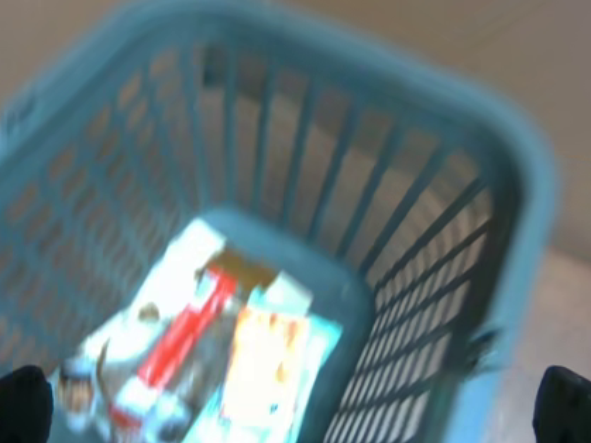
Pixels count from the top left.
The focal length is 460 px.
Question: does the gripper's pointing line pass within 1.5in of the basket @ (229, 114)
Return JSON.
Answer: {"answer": false}

